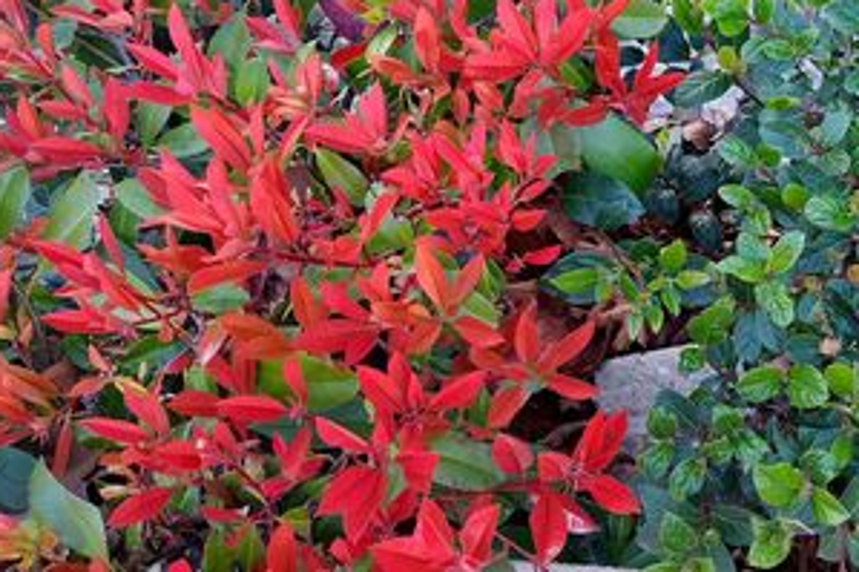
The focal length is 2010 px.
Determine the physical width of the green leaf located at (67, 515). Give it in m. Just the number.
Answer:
0.03
